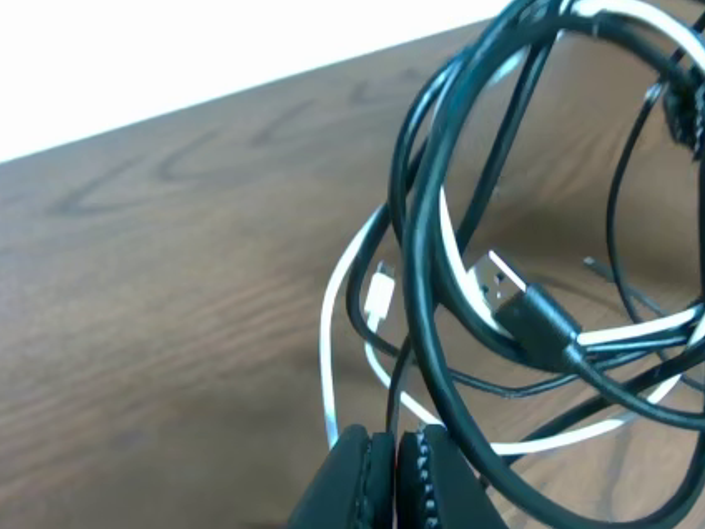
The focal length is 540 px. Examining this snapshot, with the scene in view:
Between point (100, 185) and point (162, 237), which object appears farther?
point (100, 185)

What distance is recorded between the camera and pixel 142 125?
0.59 m

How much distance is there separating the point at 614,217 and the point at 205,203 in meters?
0.39

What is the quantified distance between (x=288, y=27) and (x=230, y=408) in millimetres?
457

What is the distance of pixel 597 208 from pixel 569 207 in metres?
0.03

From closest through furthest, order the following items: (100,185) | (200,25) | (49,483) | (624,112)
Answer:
(49,483), (100,185), (200,25), (624,112)

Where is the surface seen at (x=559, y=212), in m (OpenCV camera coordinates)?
(0.202, -0.051, 0.512)

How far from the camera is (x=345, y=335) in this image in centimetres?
41.2

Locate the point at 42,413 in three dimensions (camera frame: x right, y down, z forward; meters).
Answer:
(-0.202, 0.097, 0.369)

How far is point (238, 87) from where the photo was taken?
647 mm

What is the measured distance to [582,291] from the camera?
1.459ft

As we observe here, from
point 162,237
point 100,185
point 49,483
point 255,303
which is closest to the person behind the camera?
point 49,483

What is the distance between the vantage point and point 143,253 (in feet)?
1.53

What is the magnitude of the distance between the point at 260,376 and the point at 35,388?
0.15 metres

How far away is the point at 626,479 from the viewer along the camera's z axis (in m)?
0.34

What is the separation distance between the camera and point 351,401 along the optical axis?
375 millimetres

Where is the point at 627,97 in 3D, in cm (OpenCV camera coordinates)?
(35.5, -21.6, 66.6)

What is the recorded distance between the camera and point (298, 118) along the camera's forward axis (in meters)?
0.61

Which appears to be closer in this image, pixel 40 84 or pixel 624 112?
pixel 40 84

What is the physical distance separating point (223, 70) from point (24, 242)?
0.28m

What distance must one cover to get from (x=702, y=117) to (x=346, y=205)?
0.40 m

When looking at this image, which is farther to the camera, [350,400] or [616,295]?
[616,295]

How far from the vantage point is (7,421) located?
365 millimetres
